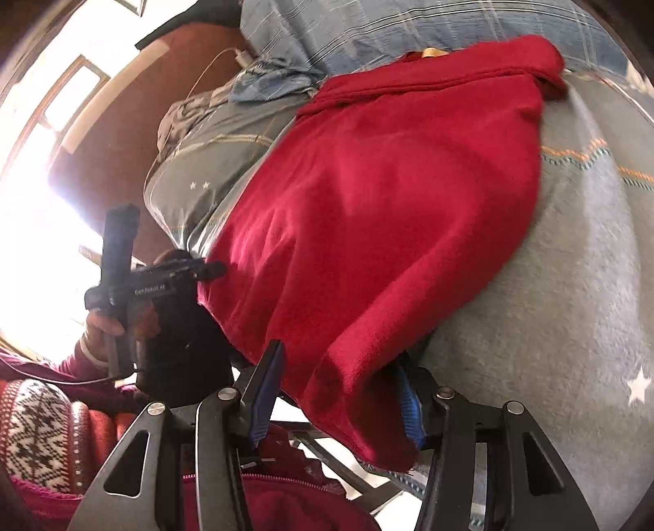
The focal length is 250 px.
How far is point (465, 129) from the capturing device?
0.426ft

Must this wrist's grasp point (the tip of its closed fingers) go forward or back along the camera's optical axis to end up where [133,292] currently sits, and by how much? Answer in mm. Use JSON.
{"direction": "forward", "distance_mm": 61}

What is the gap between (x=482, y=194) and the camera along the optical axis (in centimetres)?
9.8

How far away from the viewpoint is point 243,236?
0.867 ft

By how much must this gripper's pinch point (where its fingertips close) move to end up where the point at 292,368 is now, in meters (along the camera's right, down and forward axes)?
(-0.025, 0.017, 0.014)

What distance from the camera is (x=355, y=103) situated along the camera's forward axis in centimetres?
26.2

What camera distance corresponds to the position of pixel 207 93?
0.51m

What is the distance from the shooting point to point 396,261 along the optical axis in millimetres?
126

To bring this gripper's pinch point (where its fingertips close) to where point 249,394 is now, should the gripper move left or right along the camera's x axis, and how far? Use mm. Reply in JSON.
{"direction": "left", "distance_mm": 30}

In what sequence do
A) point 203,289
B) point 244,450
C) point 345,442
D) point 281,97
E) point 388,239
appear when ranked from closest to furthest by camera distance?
point 244,450 → point 345,442 → point 388,239 → point 203,289 → point 281,97

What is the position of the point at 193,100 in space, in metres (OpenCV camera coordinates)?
(-0.378, -0.489, 0.478)

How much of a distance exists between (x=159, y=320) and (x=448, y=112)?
356mm

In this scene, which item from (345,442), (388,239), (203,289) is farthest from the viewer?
(203,289)

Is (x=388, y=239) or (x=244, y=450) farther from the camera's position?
(x=388, y=239)

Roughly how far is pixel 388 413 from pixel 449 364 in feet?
0.12

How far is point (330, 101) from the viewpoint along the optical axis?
0.29 metres

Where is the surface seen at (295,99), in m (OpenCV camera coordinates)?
(-0.081, -0.407, 0.459)

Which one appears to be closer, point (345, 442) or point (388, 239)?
point (345, 442)

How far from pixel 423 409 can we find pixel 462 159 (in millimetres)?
127

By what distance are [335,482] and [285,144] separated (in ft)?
1.48

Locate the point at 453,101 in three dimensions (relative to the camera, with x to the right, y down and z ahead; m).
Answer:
(0.096, -0.141, 0.145)

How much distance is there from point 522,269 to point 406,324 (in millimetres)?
62

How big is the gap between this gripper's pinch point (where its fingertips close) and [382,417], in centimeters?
4.5

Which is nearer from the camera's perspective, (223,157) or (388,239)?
(388,239)

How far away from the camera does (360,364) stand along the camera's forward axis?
0.10 metres

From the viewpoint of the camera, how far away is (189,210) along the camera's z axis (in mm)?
394

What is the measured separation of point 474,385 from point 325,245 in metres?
0.12
